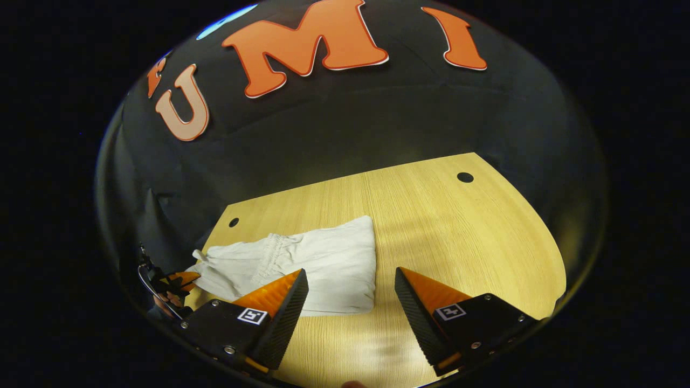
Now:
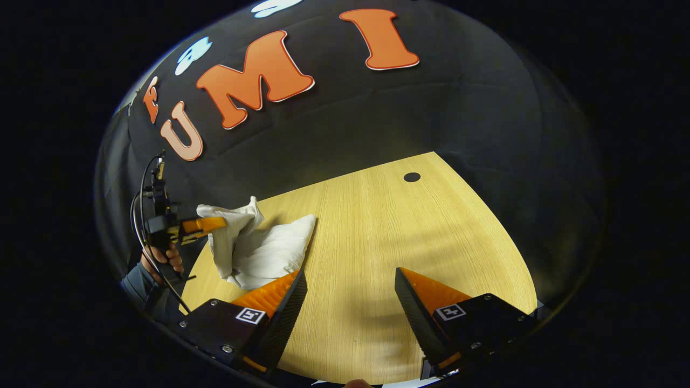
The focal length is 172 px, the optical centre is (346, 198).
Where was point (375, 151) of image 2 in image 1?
[426, 146]
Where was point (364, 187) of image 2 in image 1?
[417, 184]
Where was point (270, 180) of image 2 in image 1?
[291, 170]
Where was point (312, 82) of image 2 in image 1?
[386, 57]
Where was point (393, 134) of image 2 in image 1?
[447, 131]
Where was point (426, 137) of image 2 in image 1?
[472, 138]
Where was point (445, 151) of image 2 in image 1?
[484, 153]
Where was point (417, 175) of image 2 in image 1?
[469, 176]
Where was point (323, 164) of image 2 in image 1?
[366, 154]
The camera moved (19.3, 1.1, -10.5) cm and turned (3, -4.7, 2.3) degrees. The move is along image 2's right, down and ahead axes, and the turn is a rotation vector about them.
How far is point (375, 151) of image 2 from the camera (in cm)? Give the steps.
In image 1: (426, 146)
Lens distortion: too large to triangulate
Estimated depth: about 60.3 cm
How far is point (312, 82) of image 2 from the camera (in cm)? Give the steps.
In image 1: (386, 57)
Lens distortion: too large to triangulate
Estimated depth: about 38.2 cm
